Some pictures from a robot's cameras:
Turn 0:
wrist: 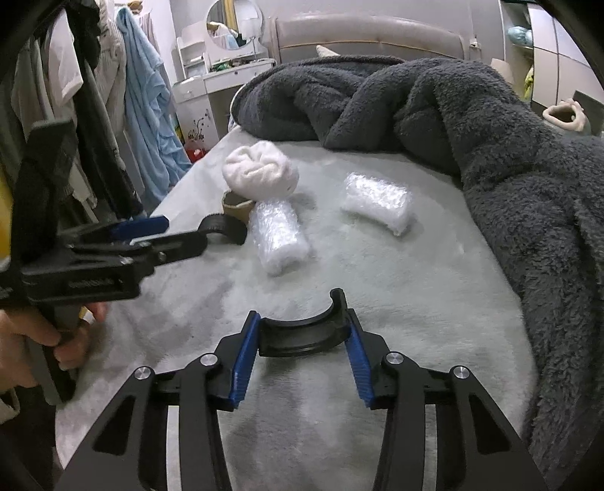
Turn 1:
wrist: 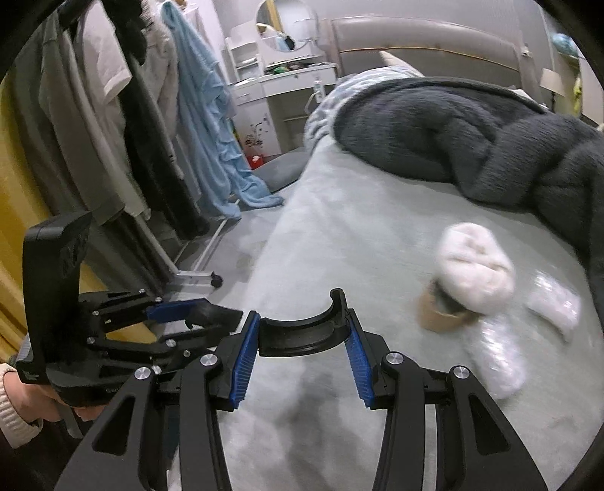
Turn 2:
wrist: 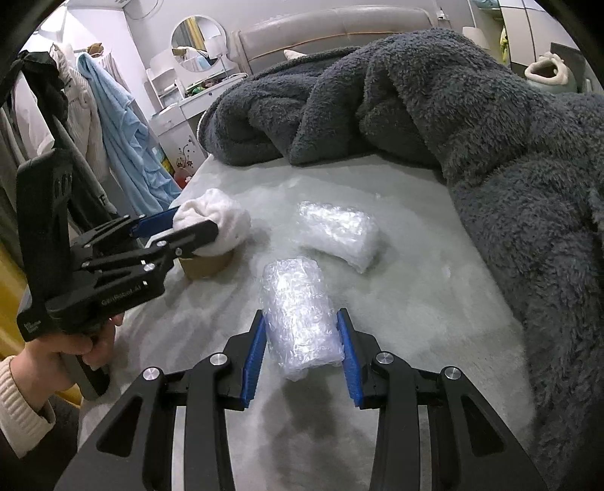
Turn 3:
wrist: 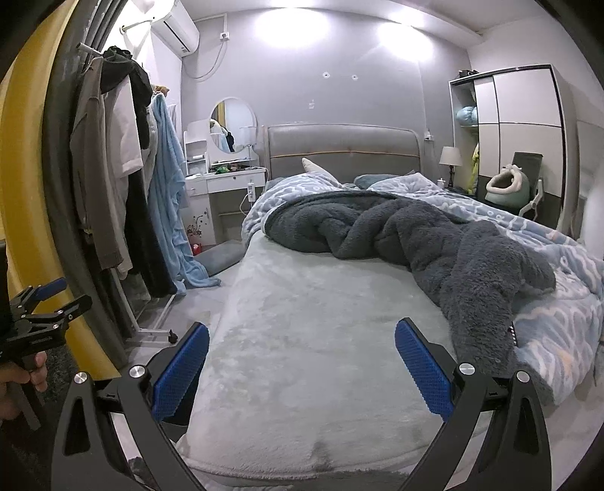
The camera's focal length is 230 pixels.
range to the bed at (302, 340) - 35.0 centimetres
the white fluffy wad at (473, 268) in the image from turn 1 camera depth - 11.7 centimetres
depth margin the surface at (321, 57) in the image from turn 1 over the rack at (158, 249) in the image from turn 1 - 40.5 centimetres
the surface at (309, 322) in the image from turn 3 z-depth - 38.9 centimetres
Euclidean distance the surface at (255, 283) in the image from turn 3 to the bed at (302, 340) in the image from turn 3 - 23.6 centimetres
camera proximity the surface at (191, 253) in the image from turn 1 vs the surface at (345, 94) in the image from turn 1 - the surface at (345, 94) in the image from turn 1
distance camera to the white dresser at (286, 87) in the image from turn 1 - 121.2 centimetres
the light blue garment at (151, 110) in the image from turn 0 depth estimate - 77.2 centimetres
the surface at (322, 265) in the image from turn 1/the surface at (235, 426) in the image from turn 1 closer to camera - the surface at (235, 426) in the image from turn 1
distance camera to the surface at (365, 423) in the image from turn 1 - 11.6 centimetres
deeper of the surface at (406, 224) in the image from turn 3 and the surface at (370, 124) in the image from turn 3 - the surface at (370, 124) in the image from turn 3
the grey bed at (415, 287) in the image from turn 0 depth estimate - 14.5 centimetres
